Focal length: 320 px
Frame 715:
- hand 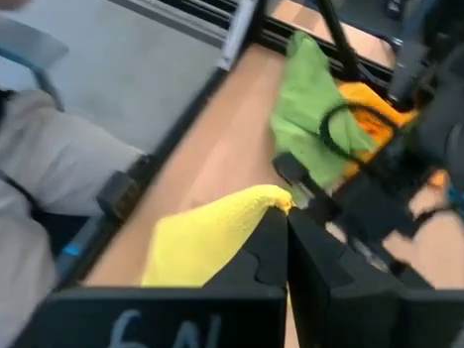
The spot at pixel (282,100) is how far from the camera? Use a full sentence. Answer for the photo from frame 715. The camera sees the spot at pixel (282,100) at a depth of 55.4 cm.
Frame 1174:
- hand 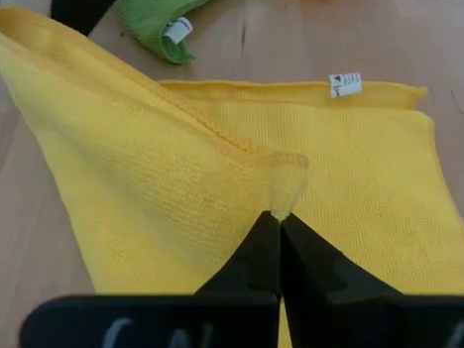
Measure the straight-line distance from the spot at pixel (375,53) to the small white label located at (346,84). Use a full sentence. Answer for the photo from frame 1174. The Euclidean distance from the spot at pixel (375,53) to the small white label located at (346,84) measures 5.8 cm.
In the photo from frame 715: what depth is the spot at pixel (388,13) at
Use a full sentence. Relative to the camera, the spot at pixel (388,13) sits at a depth of 215.0 cm.
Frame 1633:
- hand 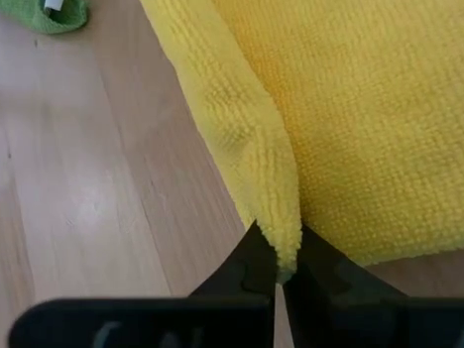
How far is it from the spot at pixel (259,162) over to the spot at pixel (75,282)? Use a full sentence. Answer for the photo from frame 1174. Going straight from the spot at pixel (259,162) to the spot at pixel (75,282) covers 10.7 cm.
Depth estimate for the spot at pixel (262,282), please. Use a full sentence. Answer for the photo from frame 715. Seen from the camera, the spot at pixel (262,282) lies at a depth of 6.0 cm.
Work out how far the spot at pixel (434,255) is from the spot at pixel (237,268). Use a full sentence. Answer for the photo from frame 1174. The direct distance between the spot at pixel (434,255) and the spot at pixel (237,268) works out to 16.1 cm.
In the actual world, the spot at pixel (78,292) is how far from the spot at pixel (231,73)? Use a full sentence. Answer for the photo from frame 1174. The estimated distance from the spot at pixel (231,73) to the spot at pixel (78,292) is 16.2 cm.
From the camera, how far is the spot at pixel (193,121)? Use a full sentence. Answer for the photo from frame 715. Looking through the camera, the spot at pixel (193,121) is about 53.8 cm away.
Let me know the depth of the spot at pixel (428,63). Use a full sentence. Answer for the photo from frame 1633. From the lens, the spot at pixel (428,63) is about 9.1 cm away.
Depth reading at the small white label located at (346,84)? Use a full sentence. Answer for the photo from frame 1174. The z-distance from the camera to the small white label located at (346,84) is 21.8 cm.
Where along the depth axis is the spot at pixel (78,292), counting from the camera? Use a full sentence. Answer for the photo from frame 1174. Looking through the camera, the spot at pixel (78,292) is about 15.8 cm away.
